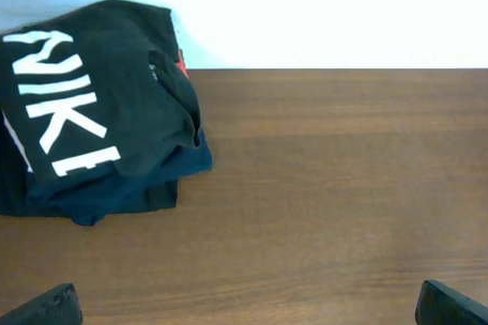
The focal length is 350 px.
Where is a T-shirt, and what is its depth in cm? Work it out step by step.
Location: (94, 93)
Edges: (7, 123), (180, 70)
Size in pixels = √((180 - 7)² + (123 - 70)²) = 181 px
Real size ≈ 22.2 cm
Distance = focal length × real size / size in pixels = 350 × 22.2 / 181 = 42.9 cm
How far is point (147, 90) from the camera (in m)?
0.436
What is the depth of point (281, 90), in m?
0.648
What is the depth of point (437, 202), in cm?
59.3
